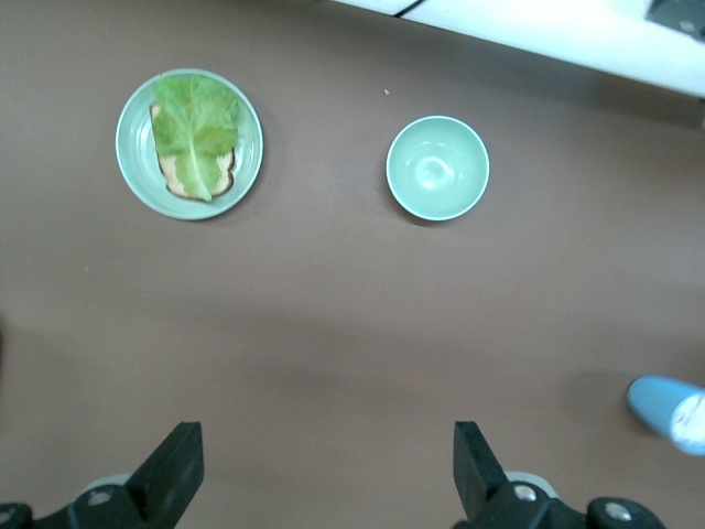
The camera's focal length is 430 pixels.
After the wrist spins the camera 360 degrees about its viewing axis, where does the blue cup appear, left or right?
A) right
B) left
A
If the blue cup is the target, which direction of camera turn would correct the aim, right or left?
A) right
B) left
A
